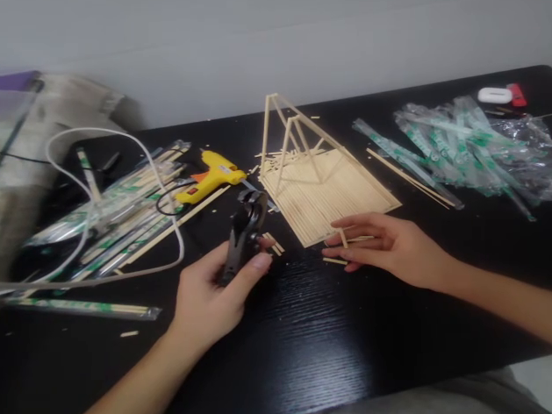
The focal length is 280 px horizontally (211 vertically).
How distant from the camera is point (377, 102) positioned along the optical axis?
484 mm

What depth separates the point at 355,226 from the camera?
0.319m

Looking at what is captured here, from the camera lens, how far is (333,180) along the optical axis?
42.1cm

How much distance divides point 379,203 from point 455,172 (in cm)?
13.4

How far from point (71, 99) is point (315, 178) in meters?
0.568

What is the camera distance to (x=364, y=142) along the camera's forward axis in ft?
1.631

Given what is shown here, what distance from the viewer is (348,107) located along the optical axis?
1.649ft

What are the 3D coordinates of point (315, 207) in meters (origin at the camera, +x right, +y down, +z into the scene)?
(0.058, 0.000, 0.411)

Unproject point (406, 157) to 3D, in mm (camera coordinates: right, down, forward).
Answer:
(208, -105, 411)

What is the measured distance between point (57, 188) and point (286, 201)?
15.20 inches

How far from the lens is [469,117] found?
1.303 feet

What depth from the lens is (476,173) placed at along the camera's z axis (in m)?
0.361

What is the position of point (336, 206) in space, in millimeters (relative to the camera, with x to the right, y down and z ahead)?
(87, -1, 402)

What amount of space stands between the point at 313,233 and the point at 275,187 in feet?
0.386

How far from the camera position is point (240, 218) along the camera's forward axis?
25.8 cm

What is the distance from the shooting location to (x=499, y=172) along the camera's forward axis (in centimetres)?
34.5
